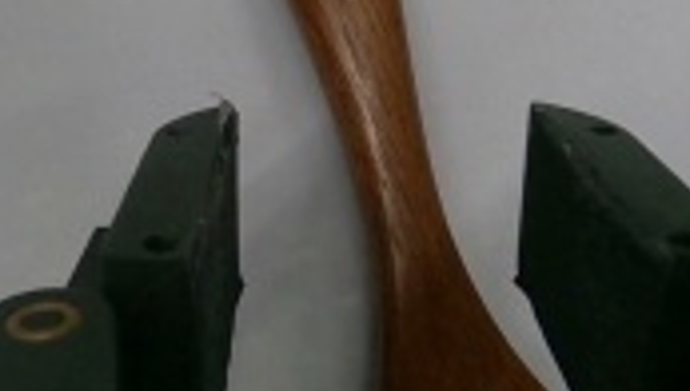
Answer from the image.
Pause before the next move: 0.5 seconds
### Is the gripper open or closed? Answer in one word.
Open

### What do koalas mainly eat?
Koalas mainly eat eucalyptus leaves.

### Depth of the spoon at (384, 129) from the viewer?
Roughly 12.5 centimeters.

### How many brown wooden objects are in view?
Just one

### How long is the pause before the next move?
0.5 seconds

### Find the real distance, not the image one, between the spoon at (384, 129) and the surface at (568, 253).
It comes to 4.1 centimeters.

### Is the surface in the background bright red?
No, the background surface is a pale grey.

